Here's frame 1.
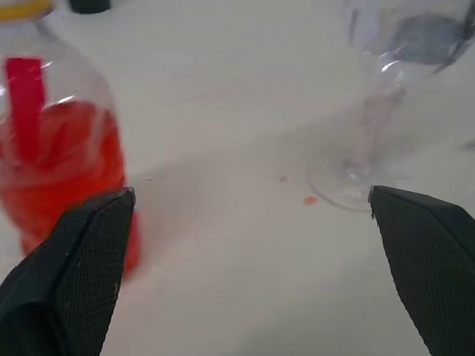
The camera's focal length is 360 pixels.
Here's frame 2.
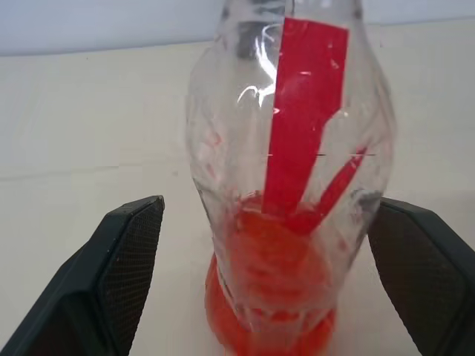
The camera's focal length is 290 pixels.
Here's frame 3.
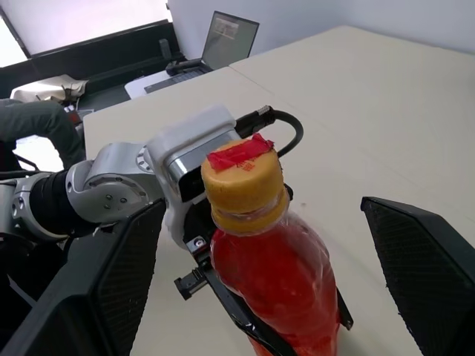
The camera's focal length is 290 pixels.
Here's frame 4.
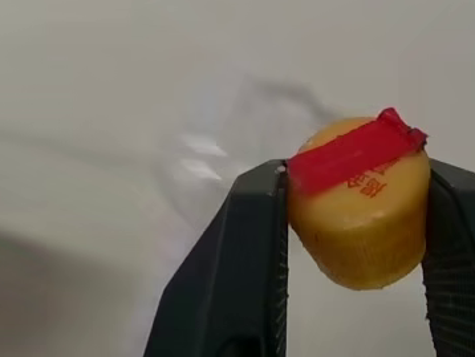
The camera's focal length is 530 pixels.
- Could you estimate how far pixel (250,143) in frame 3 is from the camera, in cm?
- Approximately 10.0 cm.
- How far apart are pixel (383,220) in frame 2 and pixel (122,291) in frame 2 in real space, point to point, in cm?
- I get 7.4 cm.
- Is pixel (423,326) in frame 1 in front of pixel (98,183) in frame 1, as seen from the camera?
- Yes
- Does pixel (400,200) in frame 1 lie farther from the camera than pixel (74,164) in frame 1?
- No
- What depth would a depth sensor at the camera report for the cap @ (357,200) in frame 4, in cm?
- I'd say 8.2 cm.
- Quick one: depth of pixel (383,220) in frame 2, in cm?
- The camera is 8.6 cm from pixel (383,220) in frame 2.
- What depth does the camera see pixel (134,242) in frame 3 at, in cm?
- Its depth is about 7.8 cm.
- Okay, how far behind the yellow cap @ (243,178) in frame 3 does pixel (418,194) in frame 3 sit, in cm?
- Pixel (418,194) in frame 3 sits 25.7 cm further back.
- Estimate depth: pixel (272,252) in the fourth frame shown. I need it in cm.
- 6.9 cm, roughly.
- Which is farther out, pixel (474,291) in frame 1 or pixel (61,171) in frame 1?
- Pixel (61,171) in frame 1 is farther.
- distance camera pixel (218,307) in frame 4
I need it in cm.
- Maybe 6.4 cm.
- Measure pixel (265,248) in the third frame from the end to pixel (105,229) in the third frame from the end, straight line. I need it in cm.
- I get 4.4 cm.
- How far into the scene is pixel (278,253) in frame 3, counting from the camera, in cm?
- Its depth is about 11.2 cm.
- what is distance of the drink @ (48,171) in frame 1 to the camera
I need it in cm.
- It's 13.2 cm away.
